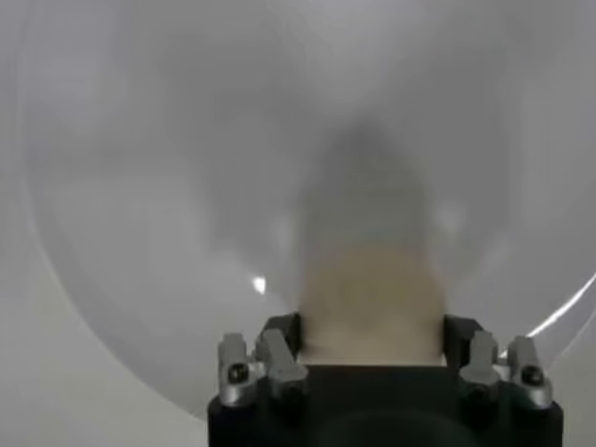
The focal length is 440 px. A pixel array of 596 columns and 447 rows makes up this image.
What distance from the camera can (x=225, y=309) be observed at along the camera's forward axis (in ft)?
0.820

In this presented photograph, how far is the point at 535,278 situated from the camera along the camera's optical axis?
24.3 centimetres

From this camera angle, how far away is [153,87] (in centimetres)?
23.9

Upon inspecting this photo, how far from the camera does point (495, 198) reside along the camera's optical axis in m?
0.241

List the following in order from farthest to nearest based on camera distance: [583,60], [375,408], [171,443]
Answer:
[171,443], [583,60], [375,408]

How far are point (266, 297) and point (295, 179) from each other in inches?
2.64

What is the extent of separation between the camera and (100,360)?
257 millimetres

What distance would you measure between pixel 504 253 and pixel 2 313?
279 millimetres

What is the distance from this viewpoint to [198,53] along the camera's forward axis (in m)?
0.238

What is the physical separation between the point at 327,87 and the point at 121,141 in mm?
111

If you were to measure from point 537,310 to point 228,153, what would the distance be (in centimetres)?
19.7

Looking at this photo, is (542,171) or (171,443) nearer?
(542,171)

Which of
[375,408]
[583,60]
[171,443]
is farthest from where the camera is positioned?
[171,443]

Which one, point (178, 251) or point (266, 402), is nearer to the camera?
point (266, 402)

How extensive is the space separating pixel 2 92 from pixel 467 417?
0.885 feet

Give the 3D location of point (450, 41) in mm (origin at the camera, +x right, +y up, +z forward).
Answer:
(84, 100, 234)

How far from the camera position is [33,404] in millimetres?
261

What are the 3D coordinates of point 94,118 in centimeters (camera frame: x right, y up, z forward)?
(-10.2, 5.3, 23.6)

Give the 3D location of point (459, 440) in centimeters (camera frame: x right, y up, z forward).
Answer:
(4.7, -6.3, 12.4)

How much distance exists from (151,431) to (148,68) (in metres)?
0.197

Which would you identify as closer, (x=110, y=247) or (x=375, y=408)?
(x=375, y=408)

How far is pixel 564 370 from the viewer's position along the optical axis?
0.813ft

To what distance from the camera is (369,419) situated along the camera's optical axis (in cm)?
13.7
